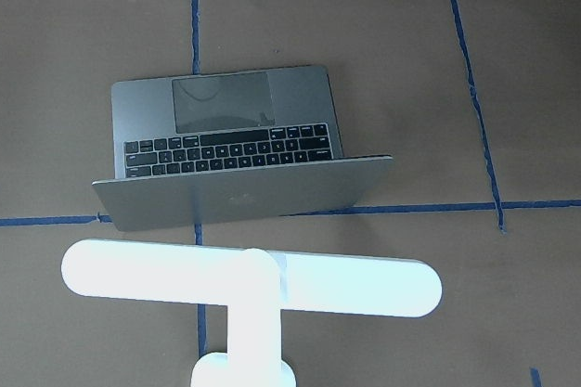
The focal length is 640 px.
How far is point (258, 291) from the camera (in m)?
0.459
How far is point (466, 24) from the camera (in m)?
0.975
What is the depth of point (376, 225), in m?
0.841
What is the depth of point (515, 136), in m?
0.905
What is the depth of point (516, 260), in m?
0.832
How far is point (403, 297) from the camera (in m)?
0.462
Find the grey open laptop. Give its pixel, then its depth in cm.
(165, 161), 85.2 cm
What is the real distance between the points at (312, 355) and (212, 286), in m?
0.358
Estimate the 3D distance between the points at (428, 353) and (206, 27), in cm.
54.1
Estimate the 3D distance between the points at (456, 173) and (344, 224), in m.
0.175
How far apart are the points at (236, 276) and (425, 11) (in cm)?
66.4
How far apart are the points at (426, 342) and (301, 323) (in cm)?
15.5
